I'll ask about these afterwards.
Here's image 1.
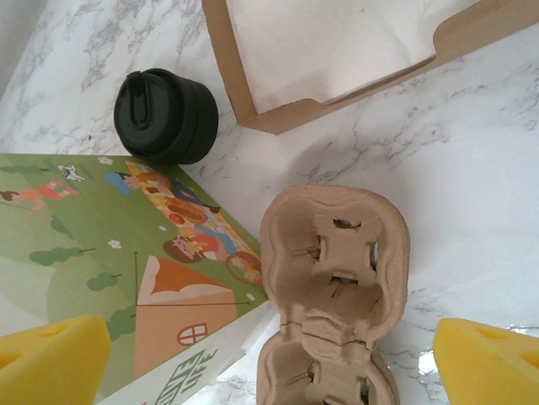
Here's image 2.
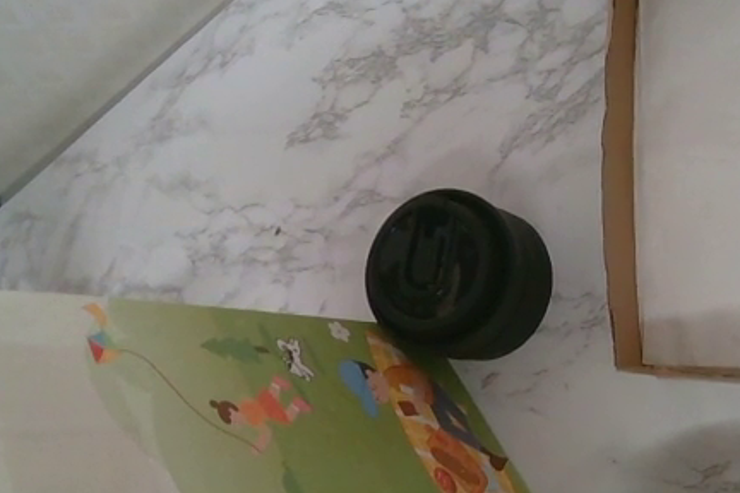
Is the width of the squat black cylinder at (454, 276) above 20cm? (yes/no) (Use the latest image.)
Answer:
no
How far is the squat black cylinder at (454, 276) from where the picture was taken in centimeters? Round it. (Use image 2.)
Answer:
Maybe 34cm.
